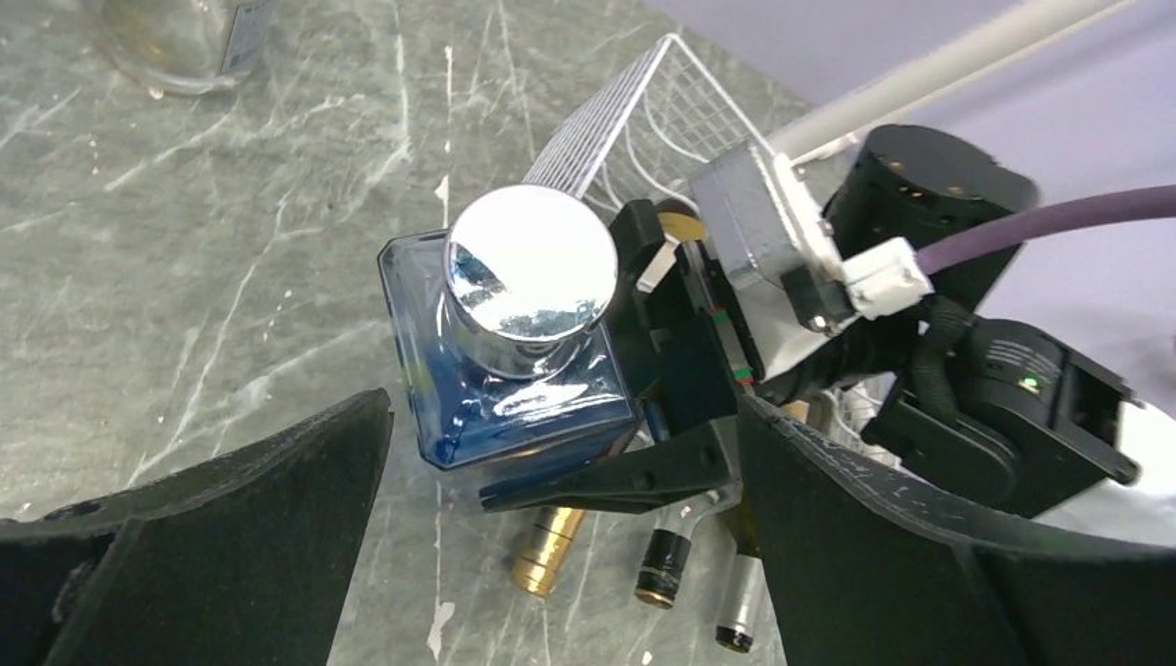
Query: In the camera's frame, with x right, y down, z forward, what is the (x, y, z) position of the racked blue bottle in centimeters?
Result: -1.7, -1.0, 11.5
